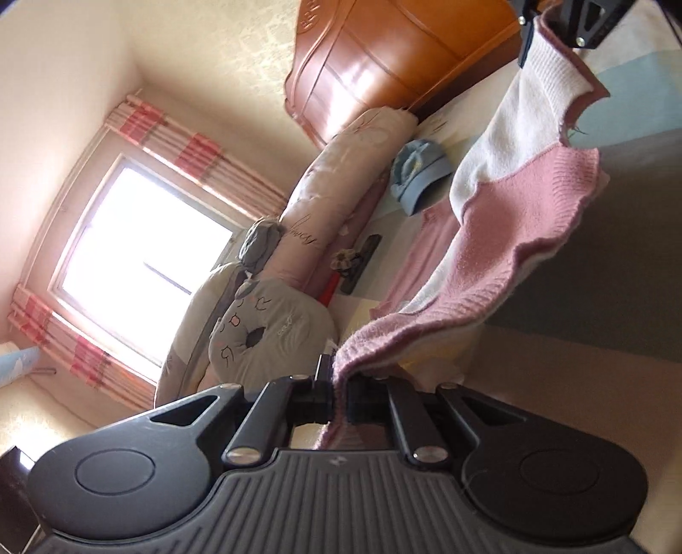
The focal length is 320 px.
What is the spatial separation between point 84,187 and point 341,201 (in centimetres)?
257.8

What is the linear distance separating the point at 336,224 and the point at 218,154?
1900 mm

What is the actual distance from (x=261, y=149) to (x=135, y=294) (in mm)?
1628

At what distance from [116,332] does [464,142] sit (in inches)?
111.81

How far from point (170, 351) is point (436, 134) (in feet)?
3.434

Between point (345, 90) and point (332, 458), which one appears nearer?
point (332, 458)

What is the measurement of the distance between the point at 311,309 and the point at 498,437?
63.2 cm

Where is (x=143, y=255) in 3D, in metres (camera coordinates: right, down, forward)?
(-1.658, -0.276, 2.318)

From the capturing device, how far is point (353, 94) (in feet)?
3.802

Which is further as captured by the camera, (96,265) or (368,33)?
(96,265)

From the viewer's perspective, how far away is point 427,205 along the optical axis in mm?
607

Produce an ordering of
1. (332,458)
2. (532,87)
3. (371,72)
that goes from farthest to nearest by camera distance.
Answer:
(371,72), (532,87), (332,458)

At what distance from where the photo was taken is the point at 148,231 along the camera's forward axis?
2326 millimetres

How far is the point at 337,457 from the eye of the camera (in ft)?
0.200

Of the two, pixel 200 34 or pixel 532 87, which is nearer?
pixel 532 87

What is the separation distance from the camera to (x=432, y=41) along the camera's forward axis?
696mm

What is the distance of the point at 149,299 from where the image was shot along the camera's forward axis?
2.353 meters

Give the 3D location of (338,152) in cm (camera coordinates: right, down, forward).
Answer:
(-0.3, -43.7, 96.3)

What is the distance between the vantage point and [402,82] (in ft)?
3.066

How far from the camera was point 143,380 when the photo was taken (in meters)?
2.079

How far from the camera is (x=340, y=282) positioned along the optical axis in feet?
2.767

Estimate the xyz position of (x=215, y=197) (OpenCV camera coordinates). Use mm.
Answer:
(-1001, -733, 2360)

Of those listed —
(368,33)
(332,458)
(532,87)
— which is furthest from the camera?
(368,33)
